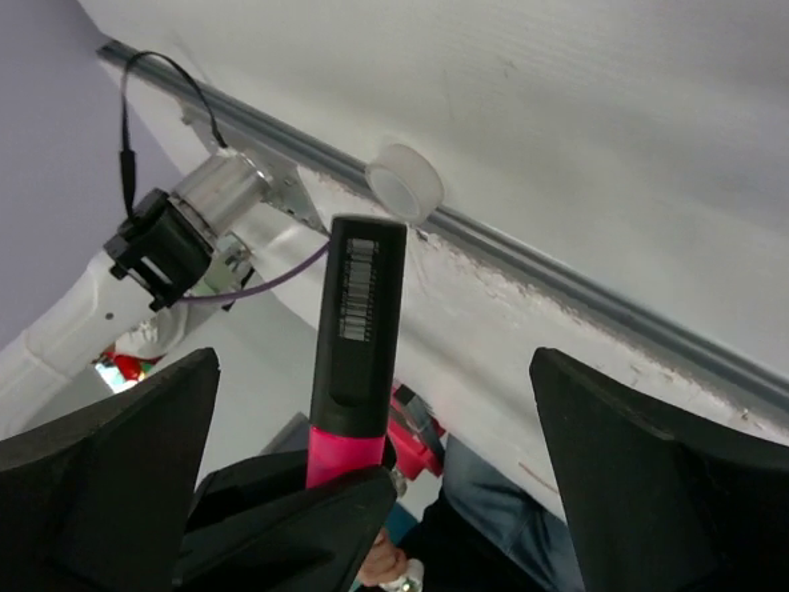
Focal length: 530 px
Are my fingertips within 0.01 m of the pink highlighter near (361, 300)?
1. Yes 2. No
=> 2
